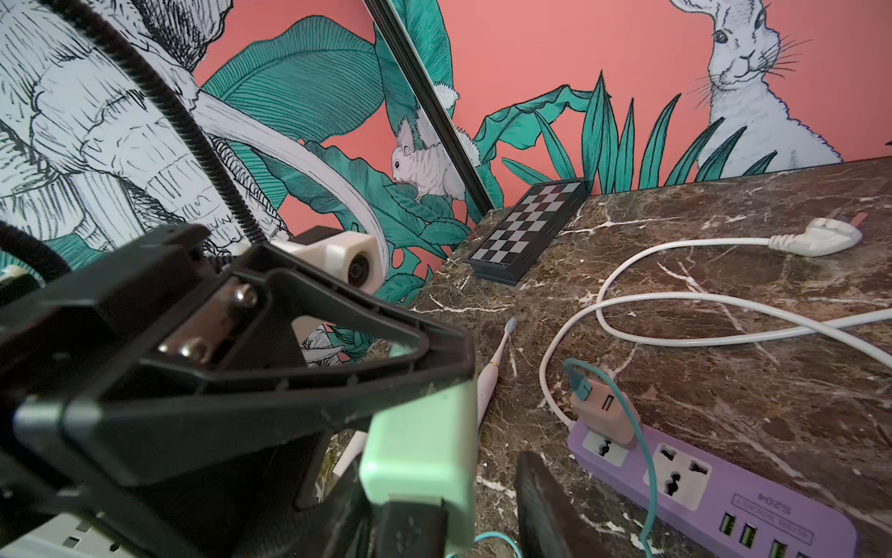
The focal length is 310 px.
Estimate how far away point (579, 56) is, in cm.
47.6
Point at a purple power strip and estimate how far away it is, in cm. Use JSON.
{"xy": [699, 488], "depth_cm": 21.2}
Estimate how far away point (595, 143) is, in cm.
54.7
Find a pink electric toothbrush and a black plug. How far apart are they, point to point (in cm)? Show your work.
Pink electric toothbrush: pixel (487, 382), depth ≈ 39.5 cm
Black plug: pixel (410, 527), depth ≈ 6.4 cm
Offset across the image ≈ 9.3 cm
Depth offset = 39.5 - 6.4 = 33.1 cm
Straight-line distance = √(offset across the image² + depth offset²) = √(9.3² + 33.1²) = 34.4 cm
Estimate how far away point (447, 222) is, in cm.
80.0
